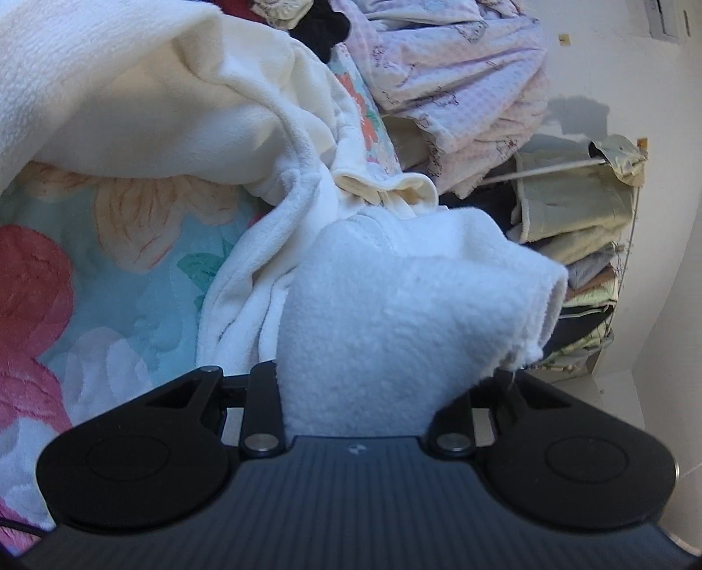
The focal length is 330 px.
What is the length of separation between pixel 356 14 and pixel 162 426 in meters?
0.868

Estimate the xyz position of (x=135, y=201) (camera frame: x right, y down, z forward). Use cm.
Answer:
(-10.9, -3.6, 13.4)

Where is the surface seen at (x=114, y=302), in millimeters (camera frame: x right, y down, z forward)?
(-108, 13, 118)

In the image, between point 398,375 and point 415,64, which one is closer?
point 398,375

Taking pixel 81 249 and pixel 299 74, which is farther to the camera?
pixel 299 74

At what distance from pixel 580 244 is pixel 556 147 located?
0.555 m

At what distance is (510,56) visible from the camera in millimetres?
751

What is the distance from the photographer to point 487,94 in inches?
31.30

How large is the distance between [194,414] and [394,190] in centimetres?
42.2

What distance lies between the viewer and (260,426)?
66 millimetres

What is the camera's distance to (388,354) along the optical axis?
0.075 m

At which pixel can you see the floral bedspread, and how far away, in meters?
(109, 280), 0.117 meters

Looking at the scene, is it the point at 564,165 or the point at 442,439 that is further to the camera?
the point at 564,165

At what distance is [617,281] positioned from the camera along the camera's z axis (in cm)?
138.6

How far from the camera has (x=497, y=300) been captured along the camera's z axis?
0.071m

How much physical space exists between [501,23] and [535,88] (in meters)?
0.270

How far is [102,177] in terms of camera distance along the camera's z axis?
0.372 feet

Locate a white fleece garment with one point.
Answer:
(386, 307)

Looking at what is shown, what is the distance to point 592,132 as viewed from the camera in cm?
124.2
